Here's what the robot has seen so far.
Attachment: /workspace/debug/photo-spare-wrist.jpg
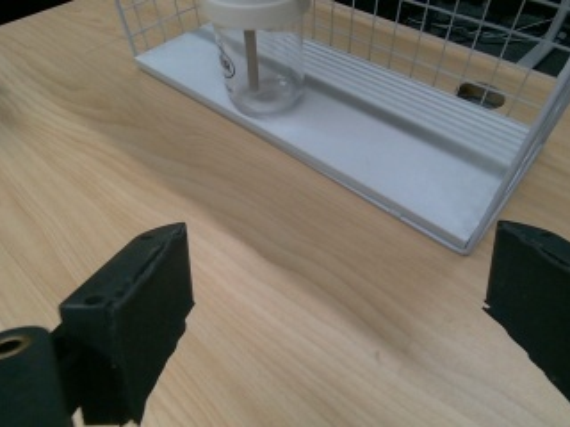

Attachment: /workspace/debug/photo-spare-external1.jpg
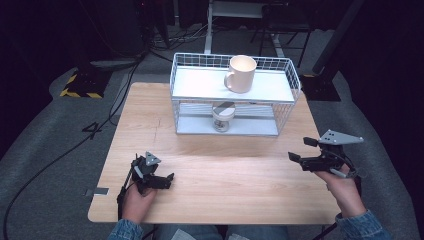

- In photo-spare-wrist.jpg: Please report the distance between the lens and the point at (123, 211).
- 30.8 centimetres.
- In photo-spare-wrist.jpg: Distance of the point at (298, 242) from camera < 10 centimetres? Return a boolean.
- False
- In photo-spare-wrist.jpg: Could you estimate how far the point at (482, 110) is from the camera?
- 34.1 centimetres.
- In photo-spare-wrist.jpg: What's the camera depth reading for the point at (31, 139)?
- 37.1 centimetres.
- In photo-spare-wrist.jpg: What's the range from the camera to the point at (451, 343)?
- 22.8 centimetres.
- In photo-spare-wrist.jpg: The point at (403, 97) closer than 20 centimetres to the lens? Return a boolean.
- False
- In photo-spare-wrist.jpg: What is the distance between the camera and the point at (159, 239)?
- 8.7 centimetres.
